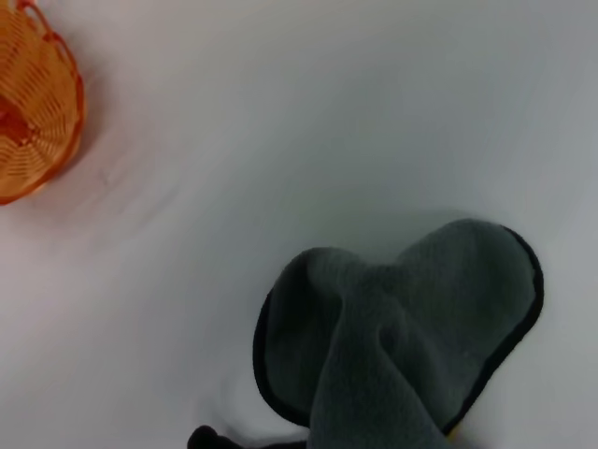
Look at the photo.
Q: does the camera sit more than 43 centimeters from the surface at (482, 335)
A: No
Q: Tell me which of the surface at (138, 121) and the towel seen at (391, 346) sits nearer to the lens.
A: Should be the towel seen at (391, 346).
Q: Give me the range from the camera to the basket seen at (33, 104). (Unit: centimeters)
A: I'd say 34.8 centimeters.
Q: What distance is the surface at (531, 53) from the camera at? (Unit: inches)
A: Approximately 13.8 inches.
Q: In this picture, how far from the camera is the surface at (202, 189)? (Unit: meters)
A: I'd say 0.355 meters.
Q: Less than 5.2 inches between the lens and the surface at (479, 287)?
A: No
